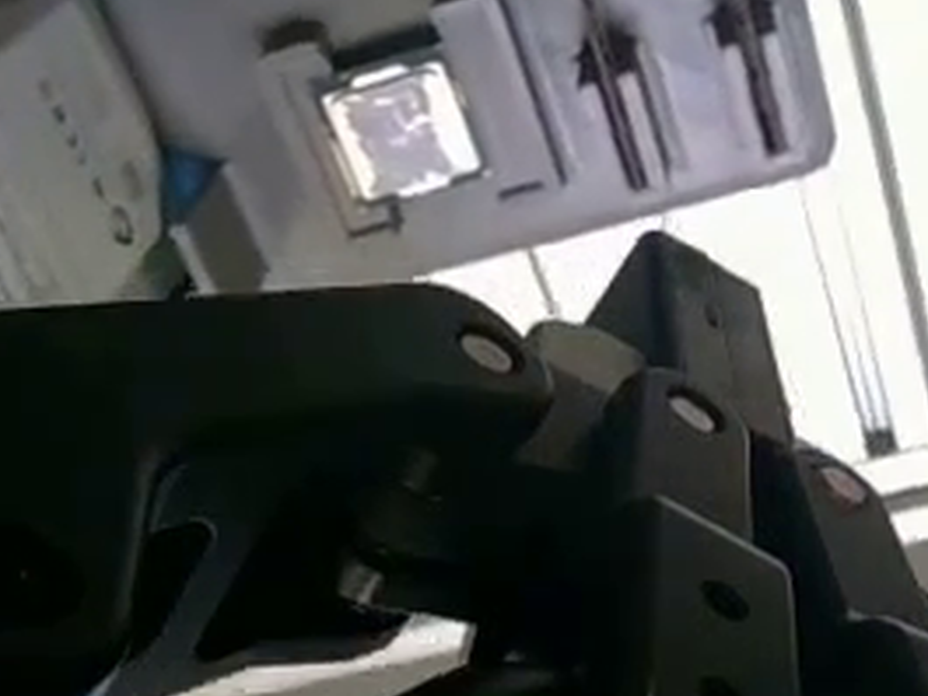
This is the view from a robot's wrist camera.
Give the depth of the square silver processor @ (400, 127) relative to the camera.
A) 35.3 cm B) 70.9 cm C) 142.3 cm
A
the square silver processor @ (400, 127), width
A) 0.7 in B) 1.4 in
B
